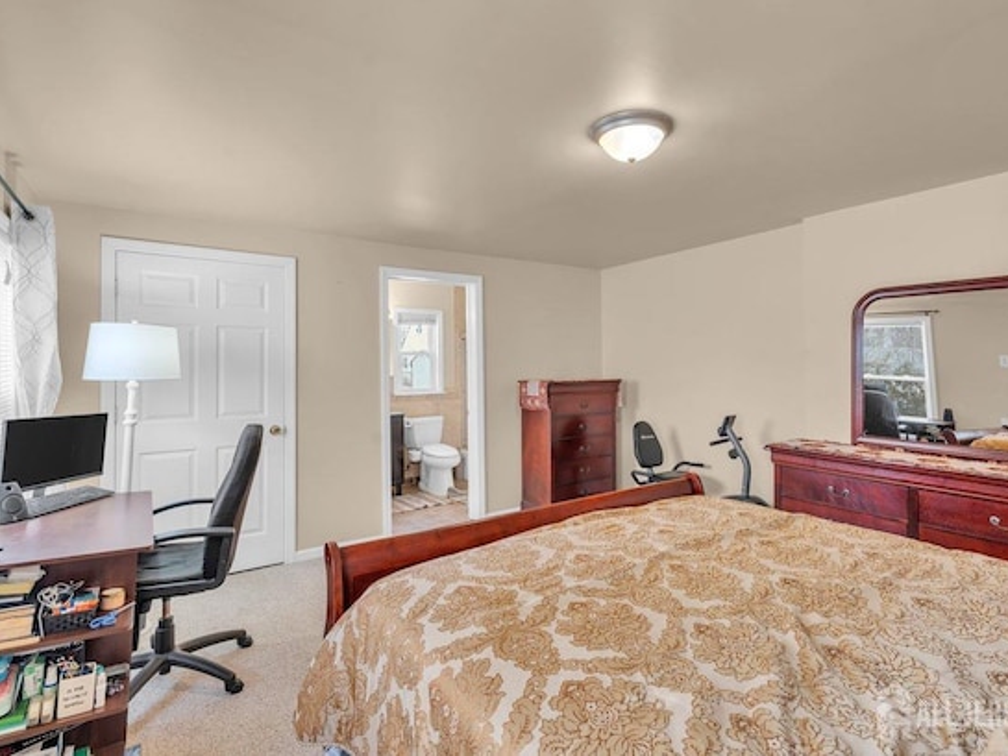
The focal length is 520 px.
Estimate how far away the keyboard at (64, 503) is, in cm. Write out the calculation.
Endpoints: (26, 509), (111, 490)
Physical span ≈ 36.9 cm
Span in pixels = √((111 − 26)² + (509 − 490)²) = 87 px
Depth = focal length × physical span ÷ span in pixels = 520 × 36.9 ÷ 87 = 220.6 cm
